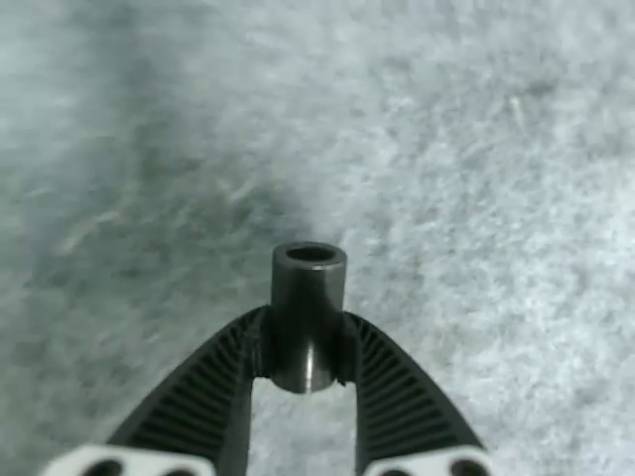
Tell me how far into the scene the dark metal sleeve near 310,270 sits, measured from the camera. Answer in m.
0.105
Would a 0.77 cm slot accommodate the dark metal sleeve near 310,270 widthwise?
No.
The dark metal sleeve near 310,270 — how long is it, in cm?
3.9
